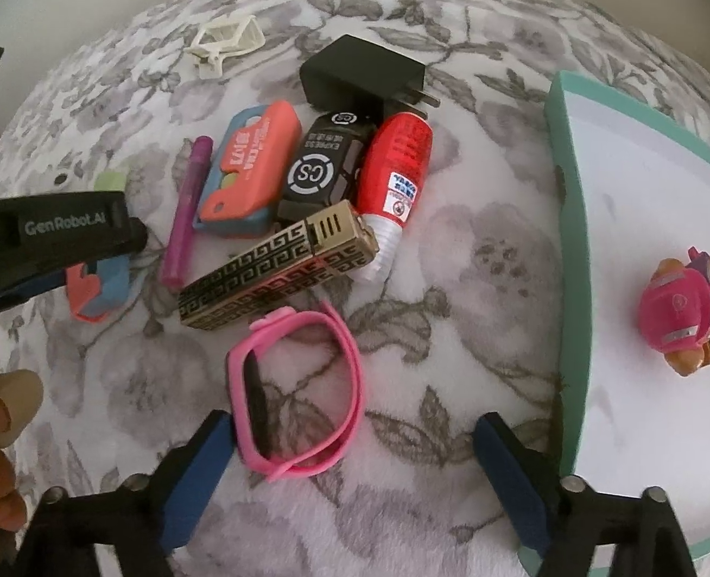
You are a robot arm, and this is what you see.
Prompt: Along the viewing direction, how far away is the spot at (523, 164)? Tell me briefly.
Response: The spot at (523, 164) appears at a camera distance of 14.2 centimetres.

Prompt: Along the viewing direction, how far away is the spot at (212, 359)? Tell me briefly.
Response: The spot at (212, 359) appears at a camera distance of 13.1 centimetres.

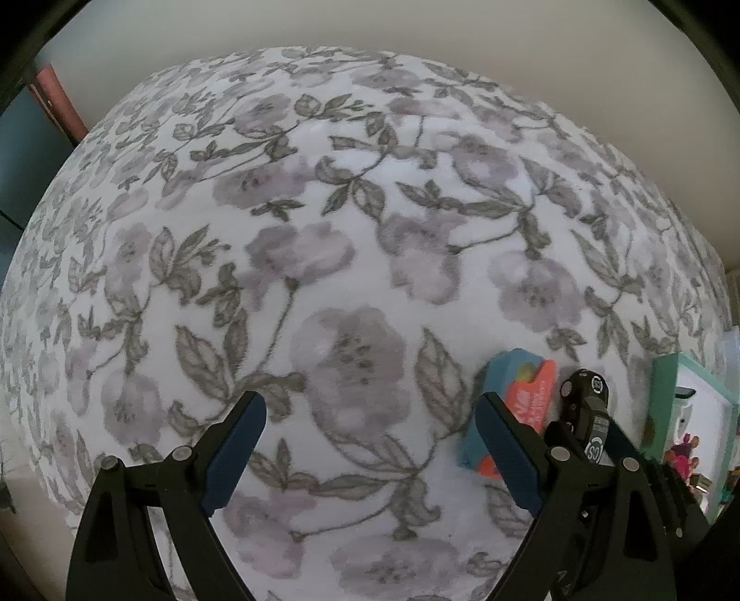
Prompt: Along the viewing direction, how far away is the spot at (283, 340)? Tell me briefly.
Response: The spot at (283, 340) appears at a camera distance of 15.3 centimetres.

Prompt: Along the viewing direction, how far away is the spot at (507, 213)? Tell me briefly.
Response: The spot at (507, 213) appears at a camera distance of 17.7 centimetres.

